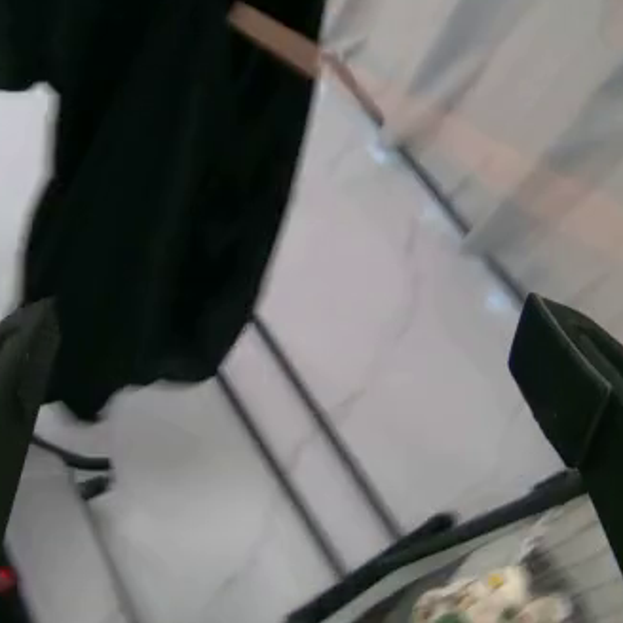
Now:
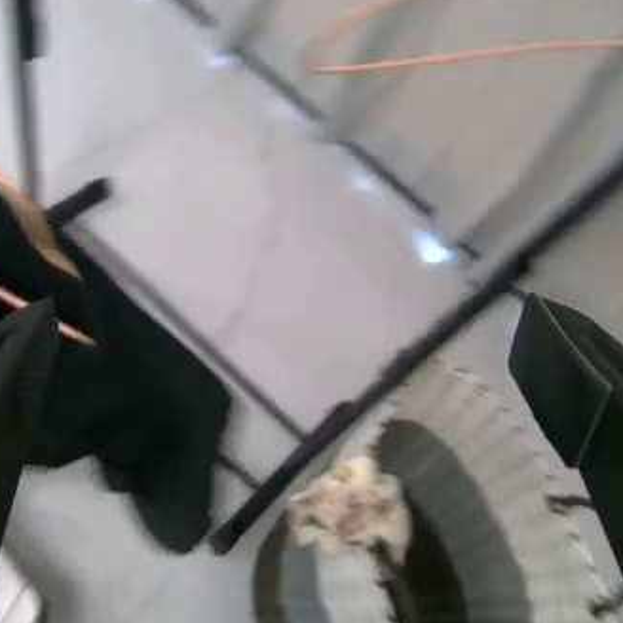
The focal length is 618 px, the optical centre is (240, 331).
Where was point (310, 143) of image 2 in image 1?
[456, 252]
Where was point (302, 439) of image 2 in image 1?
[398, 539]
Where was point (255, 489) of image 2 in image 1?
[341, 577]
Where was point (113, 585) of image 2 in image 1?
out of view
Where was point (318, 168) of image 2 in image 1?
[457, 276]
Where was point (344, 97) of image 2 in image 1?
[499, 215]
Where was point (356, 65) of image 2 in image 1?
[521, 188]
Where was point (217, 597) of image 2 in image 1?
out of view
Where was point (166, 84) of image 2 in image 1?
[329, 164]
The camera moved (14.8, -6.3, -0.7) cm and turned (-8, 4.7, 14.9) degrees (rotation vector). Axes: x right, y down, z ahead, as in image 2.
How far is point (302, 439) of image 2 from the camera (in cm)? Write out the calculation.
In image 1: (398, 539)
Lens distortion: small
Corrected for the turn = (398, 539) rotated by (8, -4.7, -14.9) degrees = (376, 406)
Disparity in x = 376 - 302 = 74 px
Pixels from centre = 376 - 240 = 136 px
Depth = (focal length * move right - pixels from centre * move ahead) / disparity = (618 * 14.8 - 136 * (-0.7)) / 74 = (9146.4 - (-95.2)) / 74 = 9241.6 / 74 = 124.9 cm
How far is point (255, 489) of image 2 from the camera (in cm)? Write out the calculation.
In image 1: (341, 577)
Lens distortion: small
Corrected for the turn = (341, 577) rotated by (8, -4.7, -14.9) degrees = (333, 455)
Disparity in x = 333 - 255 = 78 px
Pixels from centre = 333 - 240 = 93 px
Depth = (focal length * move right - pixels from centre * move ahead) / disparity = (618 * 14.8 - 93 * (-0.7)) / 78 = (9146.4 - (-65.1)) / 78 = 9211.5 / 78 = 118.1 cm
